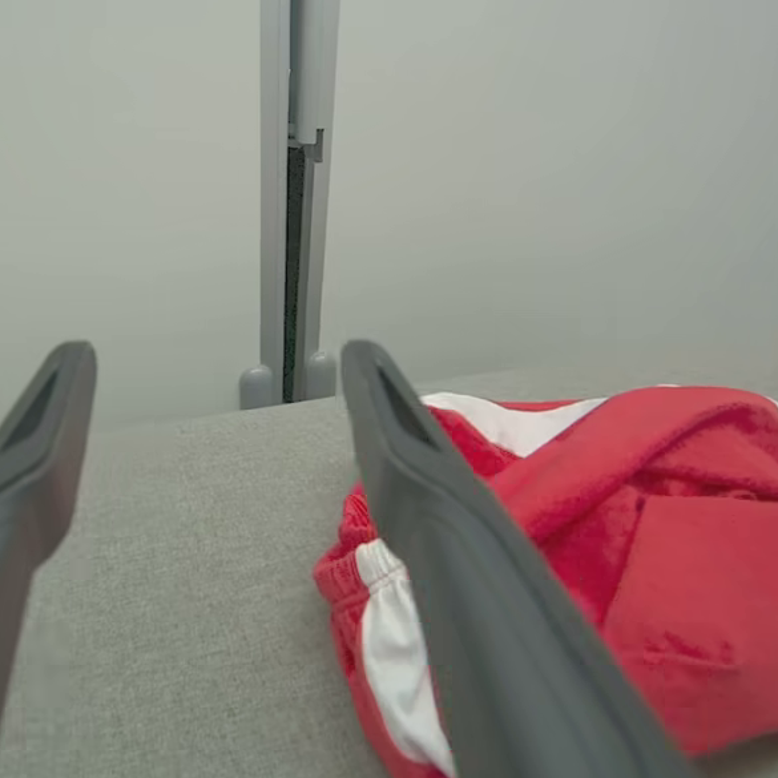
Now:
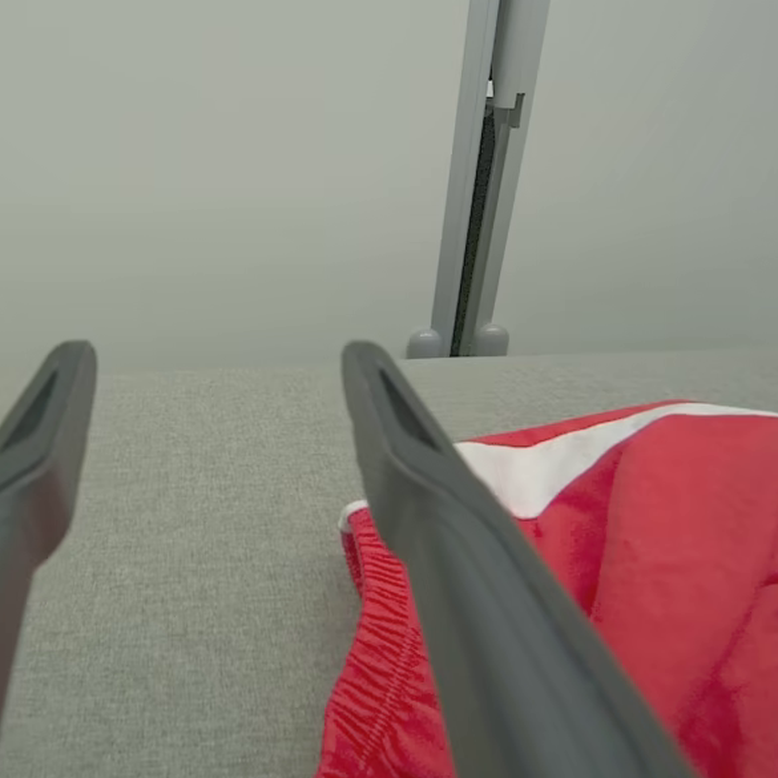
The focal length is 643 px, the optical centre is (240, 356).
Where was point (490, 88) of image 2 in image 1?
[290, 126]
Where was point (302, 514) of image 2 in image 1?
[70, 641]
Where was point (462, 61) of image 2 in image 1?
[258, 100]
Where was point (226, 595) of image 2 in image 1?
out of view
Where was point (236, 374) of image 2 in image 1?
hidden
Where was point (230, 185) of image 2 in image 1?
[33, 236]
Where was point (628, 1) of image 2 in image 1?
[410, 38]
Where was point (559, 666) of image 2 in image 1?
on the gripper
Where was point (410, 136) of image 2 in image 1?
[216, 176]
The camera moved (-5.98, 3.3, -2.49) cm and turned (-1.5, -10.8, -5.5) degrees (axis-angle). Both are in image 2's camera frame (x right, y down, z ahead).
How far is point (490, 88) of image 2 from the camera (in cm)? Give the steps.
In image 1: (290, 126)
Lens distortion: small
Without the rotation = (290, 126) rotated by (1.5, 10.8, 5.5) degrees = (440, 110)
Shift in x = 440 − 490 = -50 px
Pixels from centre = 440 − 240 = 200 px
Depth = (focal length × move right − pixels from centre × move ahead) ÷ shift = (643 × (-5.98) − 200 × (-2.49)) ÷ (-50) = (-3845.14 − (-498)) ÷ (-50) = -3347.14 ÷ (-50) = 66.9 cm
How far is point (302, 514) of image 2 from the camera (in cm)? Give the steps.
In image 1: (70, 641)
Lens distortion: small
Without the rotation = (70, 641) rotated by (1.5, 10.8, 5.5) degrees = (172, 601)
Shift in x = 172 − 302 = -130 px
Pixels from centre = 172 − 240 = -68 px
Depth = (focal length × move right − pixels from centre × move ahead) ÷ shift = (643 × (-5.98) − (-68) × (-2.49)) ÷ (-130) = (-3845.14 − 169.32) ÷ (-130) = -4014.46 ÷ (-130) = 30.9 cm
